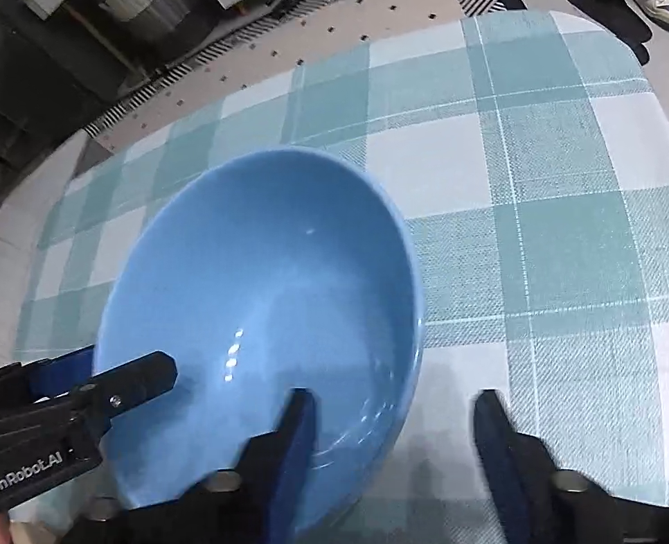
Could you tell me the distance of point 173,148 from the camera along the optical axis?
0.396 meters

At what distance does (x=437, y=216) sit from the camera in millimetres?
237

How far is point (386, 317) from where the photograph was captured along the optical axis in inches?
8.18

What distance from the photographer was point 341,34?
3.622 feet

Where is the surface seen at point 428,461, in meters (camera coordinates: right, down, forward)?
(0.044, 0.092, 0.189)

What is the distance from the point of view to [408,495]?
186mm

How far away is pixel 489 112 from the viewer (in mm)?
249

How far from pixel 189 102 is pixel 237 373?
134.8 cm

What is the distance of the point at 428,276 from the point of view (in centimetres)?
22.6

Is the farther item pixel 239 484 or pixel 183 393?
pixel 183 393

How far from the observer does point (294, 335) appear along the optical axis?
0.235 m

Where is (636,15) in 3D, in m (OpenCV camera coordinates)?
(0.693, -0.644, 0.693)

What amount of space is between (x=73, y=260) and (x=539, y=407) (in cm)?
46.9

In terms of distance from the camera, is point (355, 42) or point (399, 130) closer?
point (399, 130)

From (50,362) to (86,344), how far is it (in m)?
0.179

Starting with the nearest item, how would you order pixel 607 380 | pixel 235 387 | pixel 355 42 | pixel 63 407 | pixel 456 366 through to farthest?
pixel 63 407 → pixel 607 380 → pixel 456 366 → pixel 235 387 → pixel 355 42

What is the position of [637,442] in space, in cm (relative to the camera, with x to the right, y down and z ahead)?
(13.6, 7.7, 14.6)

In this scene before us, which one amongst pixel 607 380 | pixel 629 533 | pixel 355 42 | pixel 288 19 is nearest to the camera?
pixel 629 533

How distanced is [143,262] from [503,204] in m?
0.199

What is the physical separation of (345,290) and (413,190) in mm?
77

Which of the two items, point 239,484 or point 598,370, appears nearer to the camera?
point 239,484

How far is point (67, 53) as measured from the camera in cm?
145.0

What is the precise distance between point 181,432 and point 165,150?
0.303m
